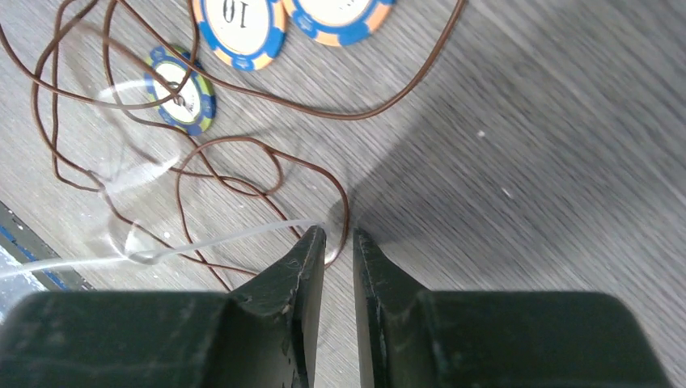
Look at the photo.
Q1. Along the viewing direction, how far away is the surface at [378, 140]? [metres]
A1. 0.125 m.

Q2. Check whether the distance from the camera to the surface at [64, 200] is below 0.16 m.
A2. No.

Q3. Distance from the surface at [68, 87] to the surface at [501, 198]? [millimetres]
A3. 233 mm.

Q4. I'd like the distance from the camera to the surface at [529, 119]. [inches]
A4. 3.9 in.

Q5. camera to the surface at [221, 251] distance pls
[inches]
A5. 8.2 in.

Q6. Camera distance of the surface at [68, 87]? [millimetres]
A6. 197 mm.

